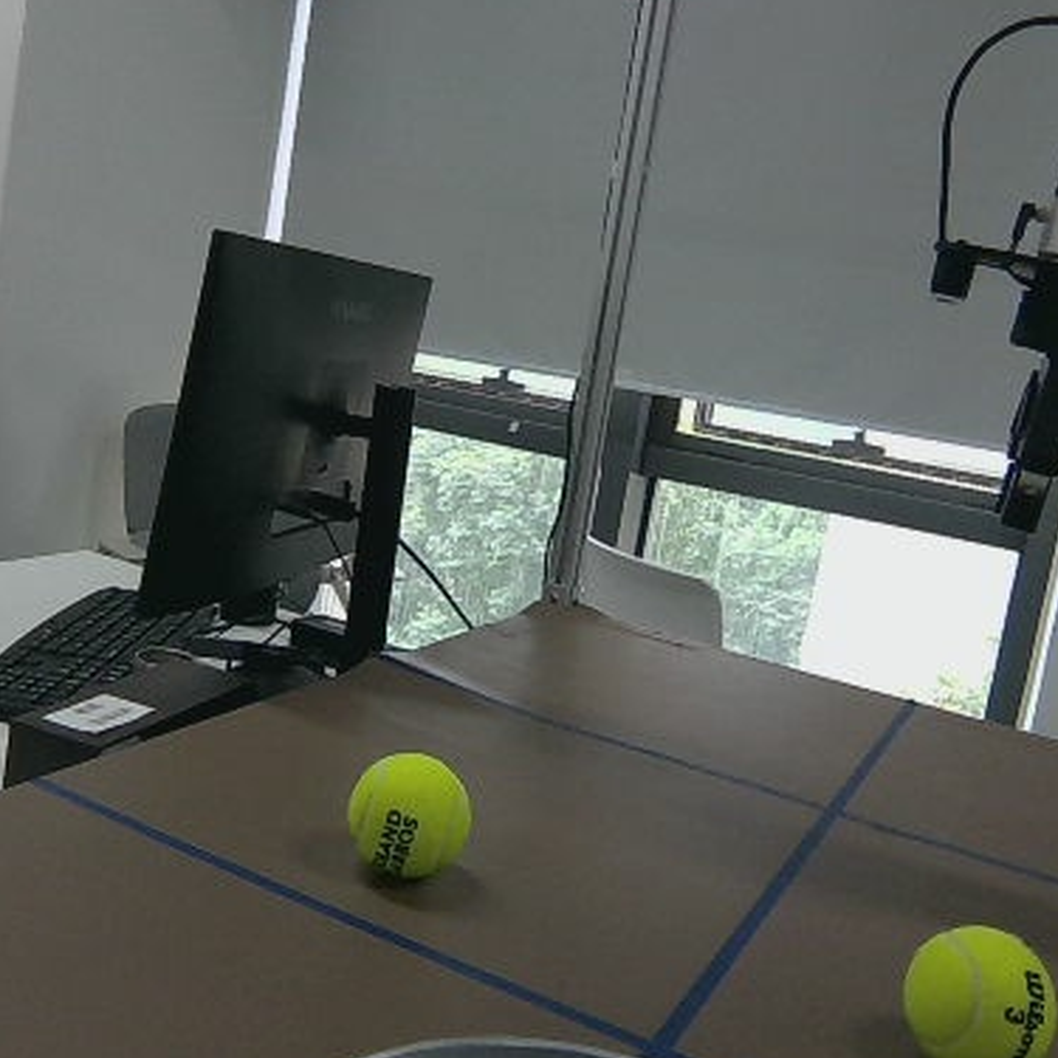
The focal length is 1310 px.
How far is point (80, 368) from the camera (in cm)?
253.8
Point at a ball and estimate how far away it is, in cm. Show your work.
Location: (983, 1011)
Edge pixels: (904, 1004), (1056, 1004)
Span in the image = 1056 - 904 = 152 px
Physical span ≈ 6.7 cm
Distance from the camera = focal length · physical span / span in the image = 1310 · 6.7 / 152 = 57.7 cm
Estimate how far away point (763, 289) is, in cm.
260.2
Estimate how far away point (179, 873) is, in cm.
69.8
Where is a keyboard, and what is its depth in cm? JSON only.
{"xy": [91, 641], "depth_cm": 134.6}
